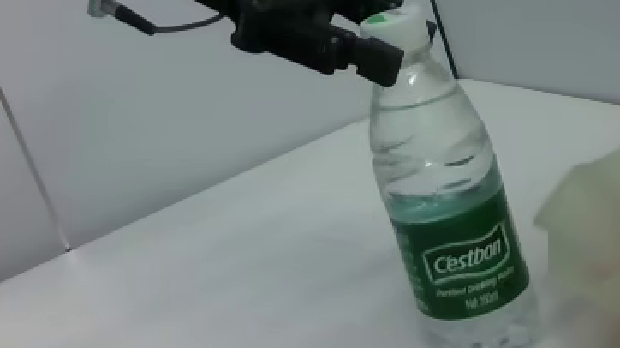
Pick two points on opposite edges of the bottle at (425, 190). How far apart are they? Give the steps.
Actual span ≈ 6.1 cm
Opposite edges: (384, 203), (499, 168)
Apparent span = √((499 − 384)² + (203 − 168)²) = 120 px
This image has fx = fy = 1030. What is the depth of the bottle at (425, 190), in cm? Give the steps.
Distance from the camera = focal length × actual span ÷ apparent span = 1030 × 6.1 ÷ 120 = 52.4 cm
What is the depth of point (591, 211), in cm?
54.1
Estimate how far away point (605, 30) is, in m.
0.790
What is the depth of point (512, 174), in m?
0.752
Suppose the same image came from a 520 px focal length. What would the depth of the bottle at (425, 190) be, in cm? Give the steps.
Distance from the camera = focal length × actual span ÷ apparent span = 520 × 6.1 ÷ 120 = 26.4 cm
